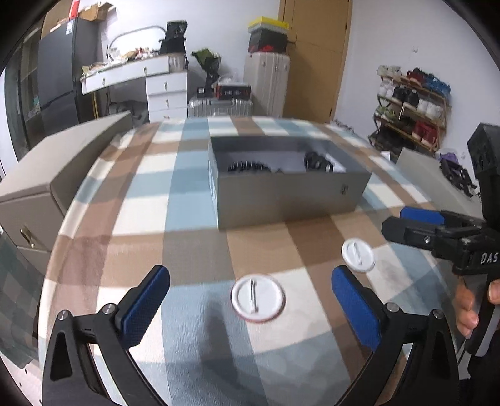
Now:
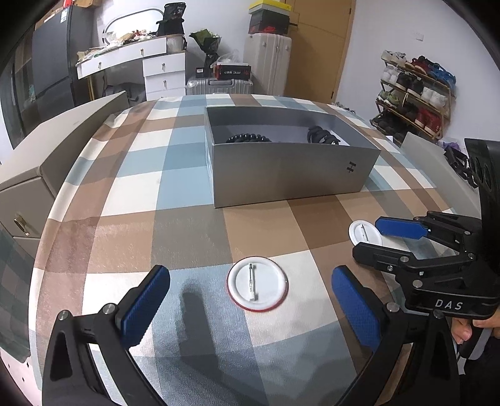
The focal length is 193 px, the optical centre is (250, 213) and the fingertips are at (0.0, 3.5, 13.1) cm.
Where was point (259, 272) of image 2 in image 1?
[259, 287]
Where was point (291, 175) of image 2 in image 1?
[288, 200]
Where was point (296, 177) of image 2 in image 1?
[292, 202]
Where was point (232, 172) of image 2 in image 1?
[235, 199]
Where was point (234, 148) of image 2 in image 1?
[236, 179]
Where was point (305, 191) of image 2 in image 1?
[302, 213]
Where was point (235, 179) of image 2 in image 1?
[237, 205]
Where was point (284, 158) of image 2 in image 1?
[281, 185]
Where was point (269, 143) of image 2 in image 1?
[268, 171]
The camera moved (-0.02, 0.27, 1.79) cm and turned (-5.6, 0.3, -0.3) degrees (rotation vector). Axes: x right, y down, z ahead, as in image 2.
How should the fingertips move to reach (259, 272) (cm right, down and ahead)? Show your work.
Match in image 1: (259, 287)
Lens distortion: small
With the camera's turn undone = (259, 287) rotated by (5.6, -0.3, 0.3) degrees = (257, 266)
Parallax in y = 266 - 272 = -6 px, too small to triangulate
Depth ~ 13.4 cm
Right of the camera = (x - centre x) * depth / focal length = (259 - 250) * 13.4 / 193 = 0.6 cm
Down from the camera = (y - centre y) * depth / focal length = (272 - 213) * 13.4 / 193 = 4.1 cm
Offset = (right, down, depth) - fingertips = (0.6, 4.1, 13.4) - (0.0, 3.5, 13.1) = (0.6, 0.6, 0.3) cm
Is that point where the fingertips would close? yes
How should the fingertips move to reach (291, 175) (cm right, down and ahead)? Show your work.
Match in image 1: (288, 200)
Lens distortion: small
With the camera's turn undone = (288, 200) rotated by (5.6, -0.3, 0.3) degrees = (287, 181)
Parallax in y = 181 - 175 = 6 px, too small to triangulate
Depth ~ 16.8 cm
Right of the camera ~ 3.7 cm
Down from the camera ~ -3.4 cm
Offset = (right, down, depth) - fingertips = (3.7, -3.4, 16.8) - (0.0, 3.5, 13.1) = (3.7, -6.9, 3.7) cm
Is that point where the fingertips would close? no
